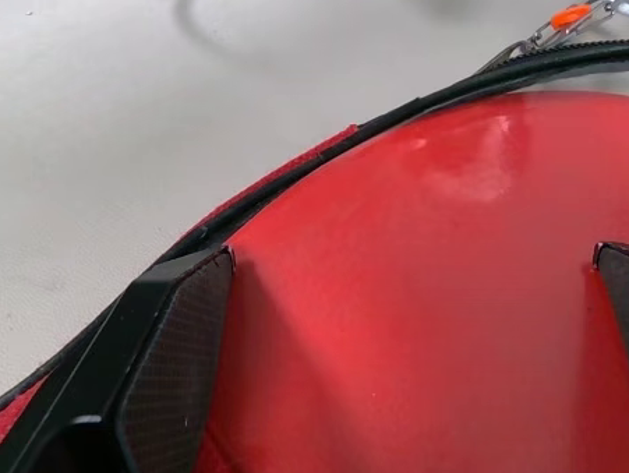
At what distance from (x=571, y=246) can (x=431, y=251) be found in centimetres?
2.7

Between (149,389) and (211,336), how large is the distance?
0.022m

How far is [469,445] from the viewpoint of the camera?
0.285ft

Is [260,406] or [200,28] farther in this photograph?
[200,28]

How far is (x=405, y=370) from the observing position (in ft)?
0.309

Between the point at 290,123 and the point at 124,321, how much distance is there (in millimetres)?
97

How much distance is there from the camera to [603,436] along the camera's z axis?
0.276 feet

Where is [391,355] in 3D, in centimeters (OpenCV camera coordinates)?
(1.3, 2.1, 9.6)

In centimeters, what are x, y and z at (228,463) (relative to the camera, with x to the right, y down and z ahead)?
(-1.3, 3.5, 8.8)

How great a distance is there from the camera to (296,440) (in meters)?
0.089

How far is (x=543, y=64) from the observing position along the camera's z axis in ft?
0.410

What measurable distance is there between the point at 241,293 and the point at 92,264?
0.052 meters

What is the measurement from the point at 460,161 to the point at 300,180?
0.112ft

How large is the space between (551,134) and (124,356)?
9.4 cm

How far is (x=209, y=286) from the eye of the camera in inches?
3.57

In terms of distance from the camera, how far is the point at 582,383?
9.0cm

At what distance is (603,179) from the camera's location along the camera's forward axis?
108 millimetres

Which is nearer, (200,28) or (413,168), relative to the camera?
(413,168)

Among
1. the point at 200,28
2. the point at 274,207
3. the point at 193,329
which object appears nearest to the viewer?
the point at 193,329

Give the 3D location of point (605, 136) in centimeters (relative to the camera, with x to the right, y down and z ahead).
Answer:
(6.2, -2.1, 11.1)

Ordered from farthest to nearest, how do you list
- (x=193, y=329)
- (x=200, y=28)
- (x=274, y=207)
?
1. (x=200, y=28)
2. (x=274, y=207)
3. (x=193, y=329)

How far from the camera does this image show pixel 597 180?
0.108 m
